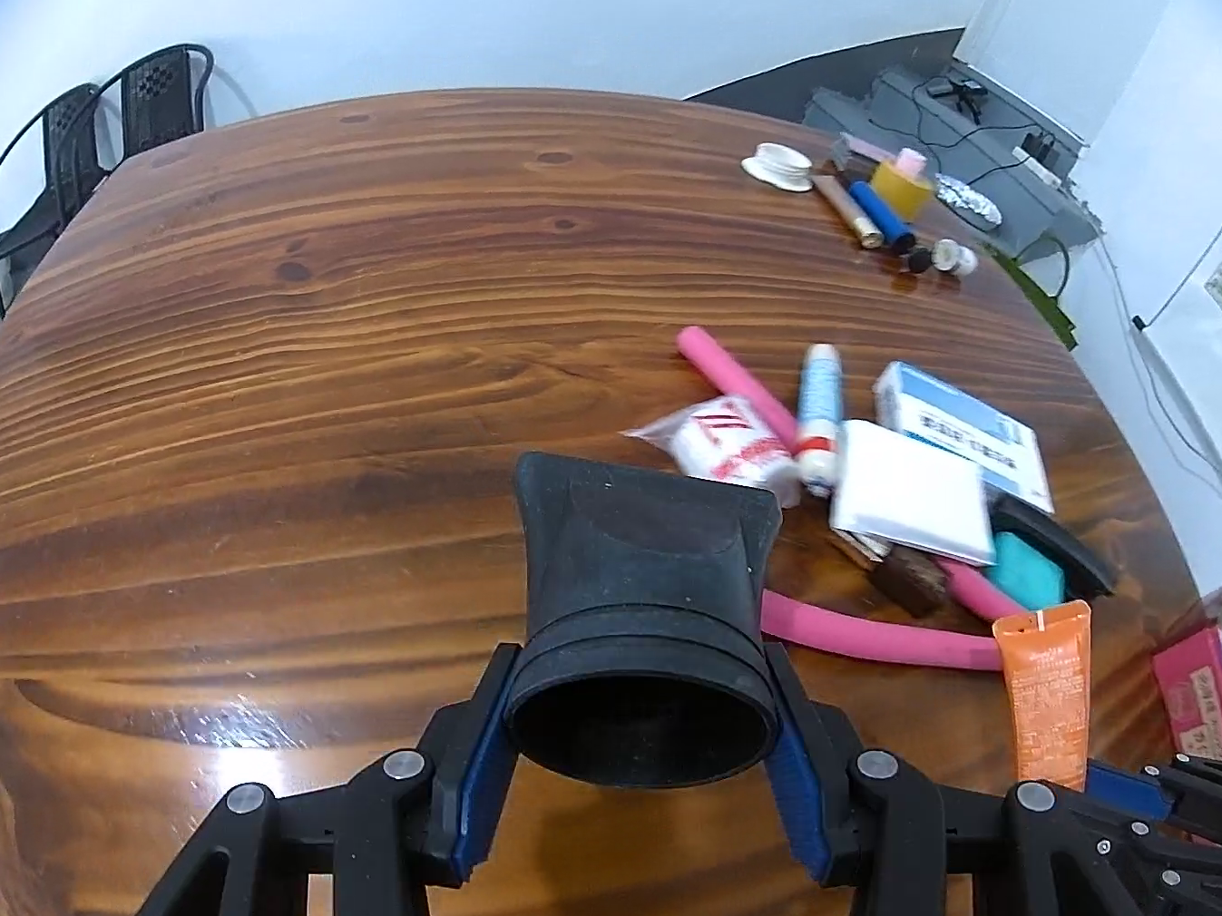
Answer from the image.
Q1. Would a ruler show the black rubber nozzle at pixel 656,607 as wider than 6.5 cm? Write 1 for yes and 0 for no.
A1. 0

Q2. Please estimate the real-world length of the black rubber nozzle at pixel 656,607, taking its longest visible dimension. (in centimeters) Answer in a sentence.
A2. The physical length of the black rubber nozzle at pixel 656,607 comes to roughly 7.0 cm.

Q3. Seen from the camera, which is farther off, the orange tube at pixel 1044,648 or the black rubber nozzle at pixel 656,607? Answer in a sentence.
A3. Seen from the camera, of the orange tube at pixel 1044,648 and the black rubber nozzle at pixel 656,607 the further one is the orange tube.

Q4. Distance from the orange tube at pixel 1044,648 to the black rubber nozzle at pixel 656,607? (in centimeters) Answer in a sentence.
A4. The black rubber nozzle at pixel 656,607 and the orange tube at pixel 1044,648 are 14.8 cm apart.

